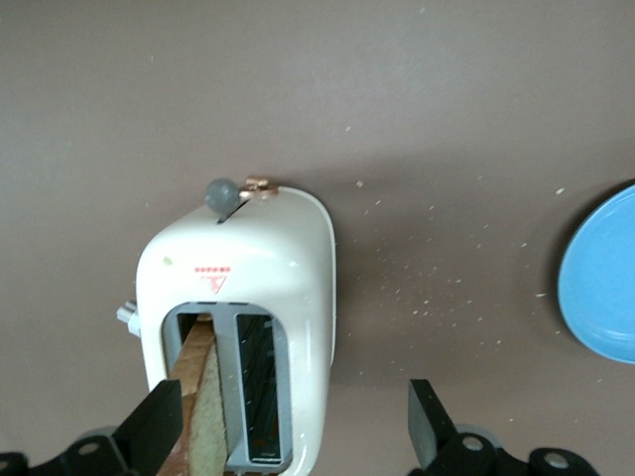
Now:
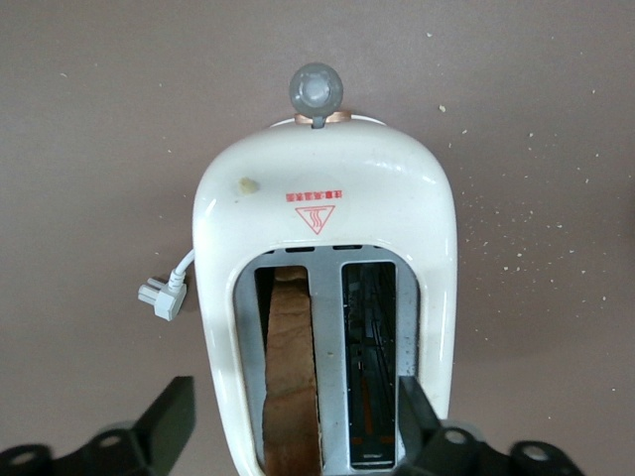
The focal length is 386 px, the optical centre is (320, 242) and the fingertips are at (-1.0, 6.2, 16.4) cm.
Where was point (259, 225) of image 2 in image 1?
[177, 286]
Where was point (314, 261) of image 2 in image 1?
[216, 311]
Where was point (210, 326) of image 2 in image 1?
[147, 351]
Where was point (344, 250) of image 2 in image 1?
[236, 305]
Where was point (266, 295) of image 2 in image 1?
[187, 330]
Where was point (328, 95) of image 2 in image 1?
[229, 200]
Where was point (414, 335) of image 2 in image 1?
[285, 367]
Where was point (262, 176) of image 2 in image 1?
[178, 255]
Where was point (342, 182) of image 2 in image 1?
[231, 262]
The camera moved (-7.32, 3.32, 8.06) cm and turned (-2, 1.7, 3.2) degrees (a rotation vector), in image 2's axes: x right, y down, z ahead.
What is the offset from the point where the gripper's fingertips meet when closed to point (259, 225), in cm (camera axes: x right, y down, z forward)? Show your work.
Same point in image 1: (177, 286)
Lens distortion: small
Corrected for the turn = (177, 286) rotated by (2, -1.7, -3.2) degrees = (167, 281)
Shift in x = 167 − 259 = -92 px
Pixels from centre = 167 − 320 = -153 px
Depth = (focal length × move right − pixels from centre × move ahead) / shift = (386 × (-7.32) − (-153) × 8.06) / (-92) = (-2825.52 − (-1233.18)) / (-92) = -1592.34 / (-92) = 17.3 cm
Right of the camera = (x − centre x) × depth / focal length = (259 − 320) × 17.3 / 386 = -2.7 cm
Down from the camera = (y − centre y) × depth / focal length = (225 − 242) × 17.3 / 386 = -0.8 cm
From the fingertips = (right, down, depth) − fingertips = (-2.7, -0.8, 17.3) − (-1.0, 6.2, 16.4) = (-1.7, -7.0, 0.9) cm
Between the fingers? no
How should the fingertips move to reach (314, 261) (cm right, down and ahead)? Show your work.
Same point in image 1: (216, 311)
Lens distortion: small
Corrected for the turn = (216, 311) rotated by (2, -1.7, -3.2) degrees = (208, 304)
Shift in x = 208 − 314 = -106 px
Pixels from centre = 208 − 320 = -112 px
Depth = (focal length × move right − pixels from centre × move ahead) / shift = (386 × (-7.32) − (-112) × 8.06) / (-106) = (-2825.52 − (-902.72)) / (-106) = -1922.8 / (-106) = 18.1 cm
Right of the camera = (x − centre x) × depth / focal length = (314 − 320) × 18.1 / 386 = -0.3 cm
Down from the camera = (y − centre y) × depth / focal length = (261 − 242) × 18.1 / 386 = 0.9 cm
From the fingertips = (right, down, depth) − fingertips = (-0.3, 0.9, 18.1) − (-1.0, 6.2, 16.4) = (0.7, -5.3, 1.7) cm
Between the fingers? no
